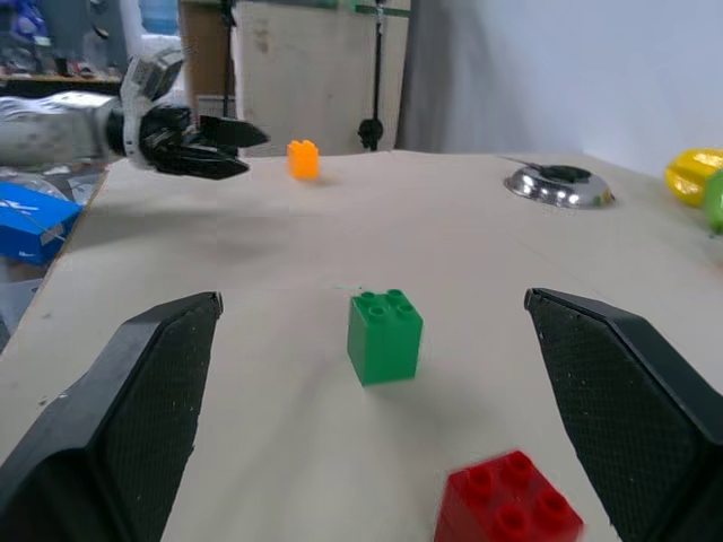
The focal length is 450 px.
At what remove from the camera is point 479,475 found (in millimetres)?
144

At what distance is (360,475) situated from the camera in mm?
192

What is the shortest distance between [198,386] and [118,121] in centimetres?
38.7

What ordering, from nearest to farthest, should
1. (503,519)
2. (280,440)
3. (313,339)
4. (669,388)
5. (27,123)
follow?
(669,388) < (503,519) < (280,440) < (313,339) < (27,123)

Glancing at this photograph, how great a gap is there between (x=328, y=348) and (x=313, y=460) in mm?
84

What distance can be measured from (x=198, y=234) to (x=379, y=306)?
25.0cm

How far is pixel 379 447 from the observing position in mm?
207

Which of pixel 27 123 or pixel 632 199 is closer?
pixel 27 123

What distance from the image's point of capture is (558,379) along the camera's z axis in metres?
0.091

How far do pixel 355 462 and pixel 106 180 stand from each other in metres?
0.502

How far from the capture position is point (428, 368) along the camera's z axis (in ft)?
0.852

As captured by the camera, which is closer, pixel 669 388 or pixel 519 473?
pixel 669 388

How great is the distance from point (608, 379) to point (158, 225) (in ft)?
1.415

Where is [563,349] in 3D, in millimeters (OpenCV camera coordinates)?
(42, 16, 89)

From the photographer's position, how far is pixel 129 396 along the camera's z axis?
2.43 inches

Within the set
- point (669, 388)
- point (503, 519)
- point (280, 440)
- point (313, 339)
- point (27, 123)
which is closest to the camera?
point (669, 388)

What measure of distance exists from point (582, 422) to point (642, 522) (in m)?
0.019

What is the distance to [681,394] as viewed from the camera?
0.061 meters

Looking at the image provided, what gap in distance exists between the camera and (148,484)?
66 mm

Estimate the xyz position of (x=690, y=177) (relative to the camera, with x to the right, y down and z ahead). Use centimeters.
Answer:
(43.9, -11.9, 57.7)

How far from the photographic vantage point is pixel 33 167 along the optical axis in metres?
0.403

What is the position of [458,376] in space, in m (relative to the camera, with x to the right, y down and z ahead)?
(0.059, 0.062, 0.254)

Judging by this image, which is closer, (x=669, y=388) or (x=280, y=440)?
(x=669, y=388)
